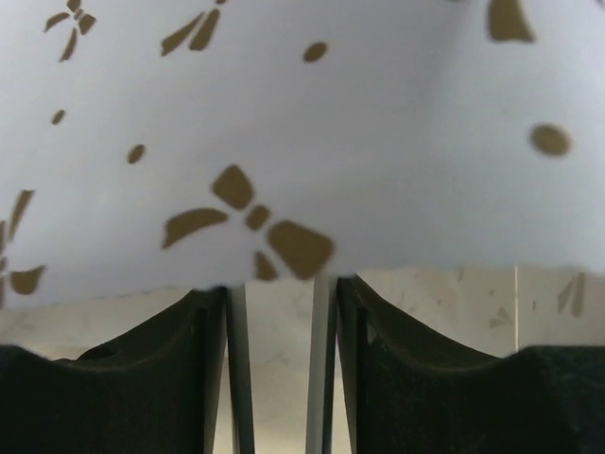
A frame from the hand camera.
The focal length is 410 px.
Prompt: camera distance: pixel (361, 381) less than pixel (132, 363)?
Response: no

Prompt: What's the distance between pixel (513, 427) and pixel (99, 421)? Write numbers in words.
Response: forty-eight millimetres

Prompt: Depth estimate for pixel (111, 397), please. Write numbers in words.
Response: forty-nine millimetres

